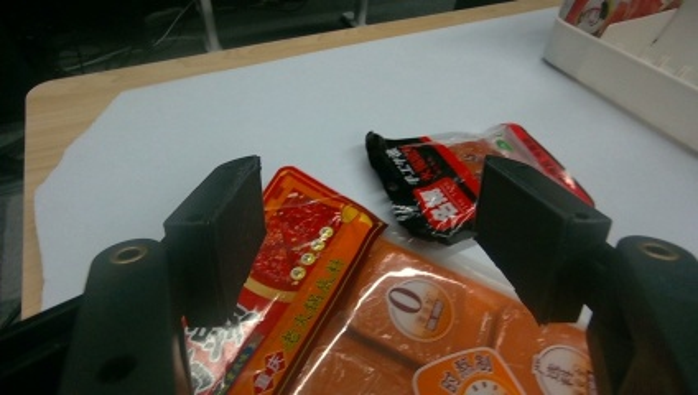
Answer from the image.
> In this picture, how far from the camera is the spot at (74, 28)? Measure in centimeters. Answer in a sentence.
It's about 151.6 cm away.
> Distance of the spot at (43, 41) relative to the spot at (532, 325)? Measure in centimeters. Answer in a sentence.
I get 194.7 cm.
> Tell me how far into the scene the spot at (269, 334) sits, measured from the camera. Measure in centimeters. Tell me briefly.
Around 18.8 cm.
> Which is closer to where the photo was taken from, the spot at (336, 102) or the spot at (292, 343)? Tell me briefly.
Looks like the spot at (292, 343).
